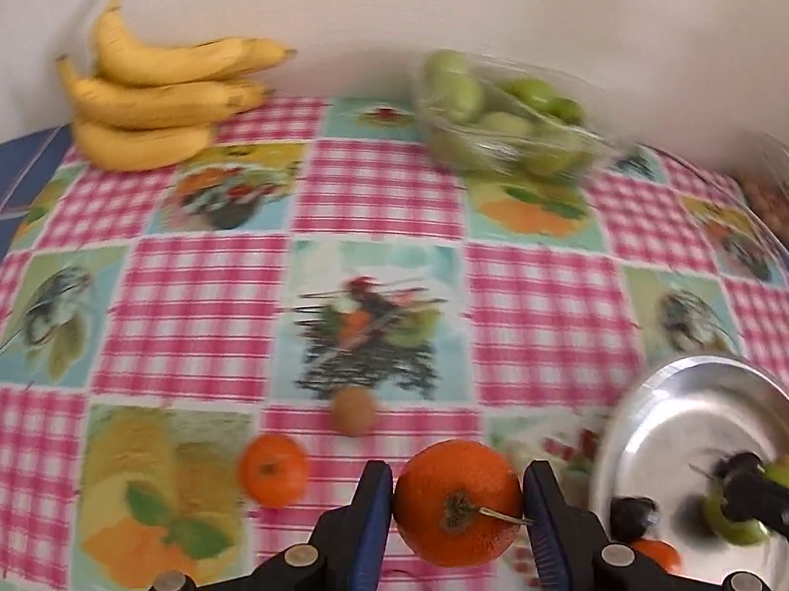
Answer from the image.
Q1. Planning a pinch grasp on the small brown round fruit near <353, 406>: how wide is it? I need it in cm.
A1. 2.4

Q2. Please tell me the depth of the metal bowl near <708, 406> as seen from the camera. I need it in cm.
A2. 28.4

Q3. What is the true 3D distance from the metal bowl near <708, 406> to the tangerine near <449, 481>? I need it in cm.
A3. 25.6

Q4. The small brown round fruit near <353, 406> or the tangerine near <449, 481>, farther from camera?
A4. small brown round fruit

